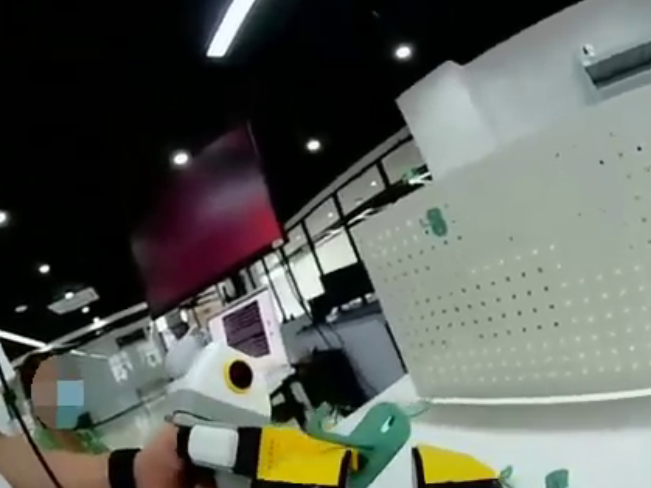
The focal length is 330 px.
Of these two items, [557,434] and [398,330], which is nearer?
[557,434]

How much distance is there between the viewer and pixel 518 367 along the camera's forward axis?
0.400 m

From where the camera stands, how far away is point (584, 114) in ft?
0.879

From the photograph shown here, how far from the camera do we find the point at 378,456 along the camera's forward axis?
0.111 m

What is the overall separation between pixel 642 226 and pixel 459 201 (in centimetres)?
25.4

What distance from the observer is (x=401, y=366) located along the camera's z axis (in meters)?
2.199

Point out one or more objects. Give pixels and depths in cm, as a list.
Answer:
- large pegboard (609, 254): 27.5 cm

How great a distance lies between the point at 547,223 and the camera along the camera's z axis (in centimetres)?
33.6

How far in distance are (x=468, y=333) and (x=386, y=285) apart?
0.589 ft

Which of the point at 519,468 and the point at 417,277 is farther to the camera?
the point at 417,277

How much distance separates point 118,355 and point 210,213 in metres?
6.228

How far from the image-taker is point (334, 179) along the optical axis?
502.9 centimetres

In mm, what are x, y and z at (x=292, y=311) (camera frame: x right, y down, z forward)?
(-639, 1274, 6185)

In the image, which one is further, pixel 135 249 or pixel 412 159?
pixel 412 159

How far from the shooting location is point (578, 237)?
305mm

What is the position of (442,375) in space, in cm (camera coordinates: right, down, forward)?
(20.6, 23.4, 52.8)

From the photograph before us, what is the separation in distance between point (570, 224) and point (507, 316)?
16.5 cm

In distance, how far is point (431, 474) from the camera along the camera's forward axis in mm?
71
